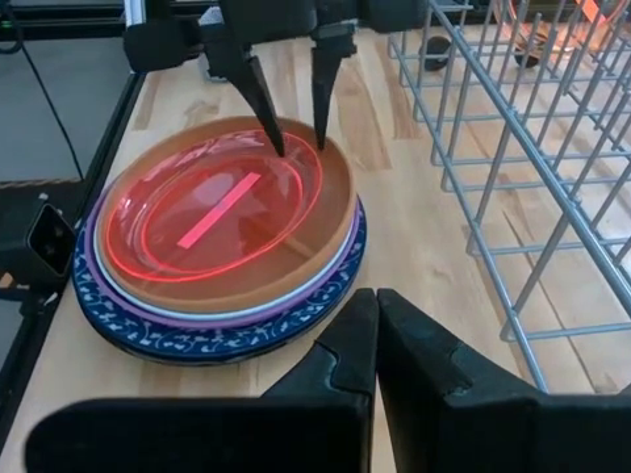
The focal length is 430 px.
The brown plate at (321, 256) and the translucent pink cup at (212, 209) are 10 cm apart.
In this image, the depth of the point at (78, 284) is roughly 29 cm.
The depth of the translucent pink cup at (212, 209) is 32 cm.
The actual distance between the point at (430, 280) and the point at (78, 284) is close to 25 cm.
